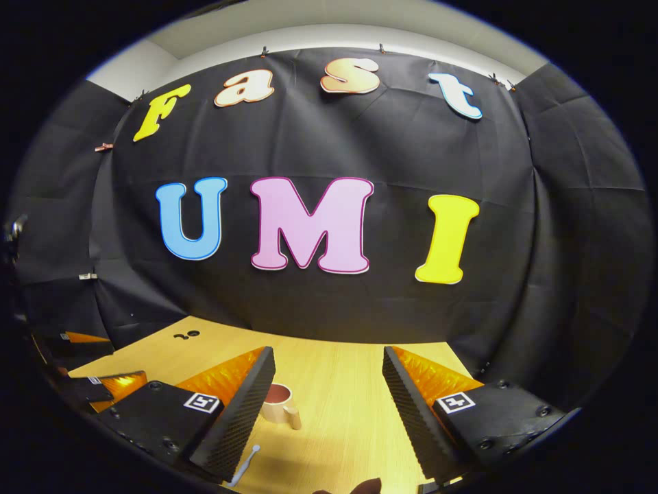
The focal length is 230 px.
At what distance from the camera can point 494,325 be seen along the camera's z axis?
0.599 meters

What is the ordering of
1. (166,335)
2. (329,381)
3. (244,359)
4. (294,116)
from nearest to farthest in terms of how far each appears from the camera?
1. (244,359)
2. (329,381)
3. (294,116)
4. (166,335)

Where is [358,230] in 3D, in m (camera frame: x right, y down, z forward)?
(0.080, -0.052, 0.602)

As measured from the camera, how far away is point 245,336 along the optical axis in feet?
2.379

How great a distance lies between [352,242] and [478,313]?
0.516 metres

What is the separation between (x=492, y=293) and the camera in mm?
582

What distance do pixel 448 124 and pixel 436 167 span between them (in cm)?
19.6

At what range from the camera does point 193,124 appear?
56.5 centimetres

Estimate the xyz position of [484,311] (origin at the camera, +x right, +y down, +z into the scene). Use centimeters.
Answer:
(53.8, 24.3, 59.6)

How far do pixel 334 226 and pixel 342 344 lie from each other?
1.481 ft

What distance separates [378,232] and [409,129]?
1.217ft

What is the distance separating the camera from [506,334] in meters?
0.576

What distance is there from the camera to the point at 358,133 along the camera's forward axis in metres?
0.559

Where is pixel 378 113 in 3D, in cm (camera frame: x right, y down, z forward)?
(14.7, -45.3, 54.1)

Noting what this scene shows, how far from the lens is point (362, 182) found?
579mm

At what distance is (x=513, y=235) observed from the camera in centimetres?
54.4

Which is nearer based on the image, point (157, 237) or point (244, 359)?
point (244, 359)

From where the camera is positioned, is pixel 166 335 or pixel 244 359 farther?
pixel 166 335

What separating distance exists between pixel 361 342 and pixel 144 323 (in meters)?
0.918

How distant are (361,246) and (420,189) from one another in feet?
0.824

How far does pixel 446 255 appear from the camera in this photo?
0.586 meters

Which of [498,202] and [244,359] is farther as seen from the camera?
[498,202]

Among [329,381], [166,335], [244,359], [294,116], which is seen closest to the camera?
[244,359]
